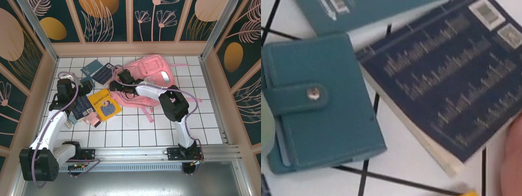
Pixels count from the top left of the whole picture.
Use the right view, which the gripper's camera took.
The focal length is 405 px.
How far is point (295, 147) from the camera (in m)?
0.277
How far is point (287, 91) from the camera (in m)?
0.289
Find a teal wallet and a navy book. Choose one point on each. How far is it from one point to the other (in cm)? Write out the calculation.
Teal wallet: at (319, 104), depth ≈ 29.2 cm
Navy book: at (467, 73), depth ≈ 36.9 cm
Gap in the image plane ≈ 12.1 cm
Depth gap = 36.9 - 29.2 = 7.7 cm
Total distance = √(gap in the image plane² + depth gap²) = √(12.1² + 7.7²) = 14.3 cm
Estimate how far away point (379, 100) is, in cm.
33.4
